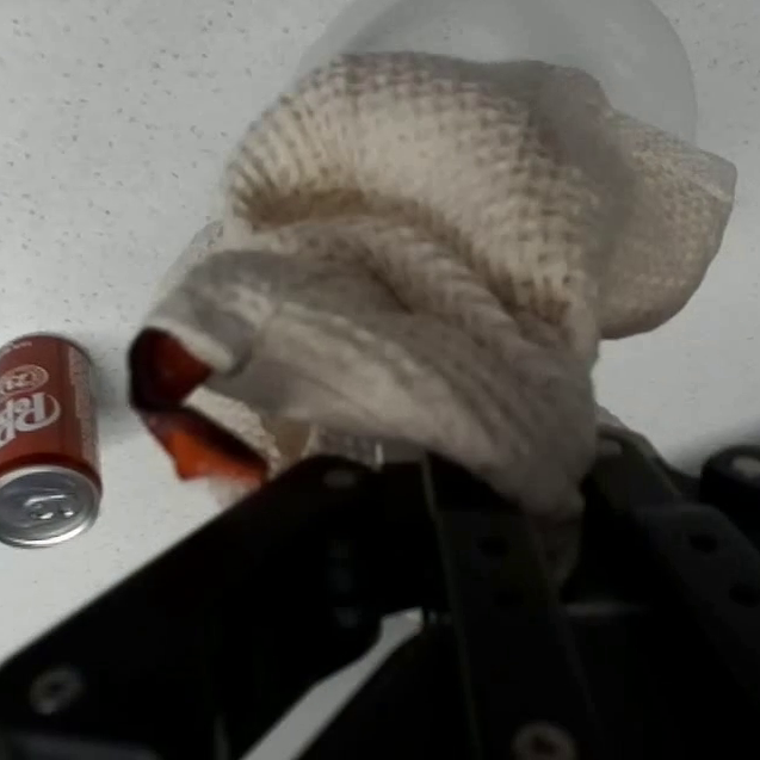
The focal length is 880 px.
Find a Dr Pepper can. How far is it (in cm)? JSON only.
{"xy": [38, 438], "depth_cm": 40.3}
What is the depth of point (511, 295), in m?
0.140
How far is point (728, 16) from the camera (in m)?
0.456
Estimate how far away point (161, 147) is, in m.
0.425
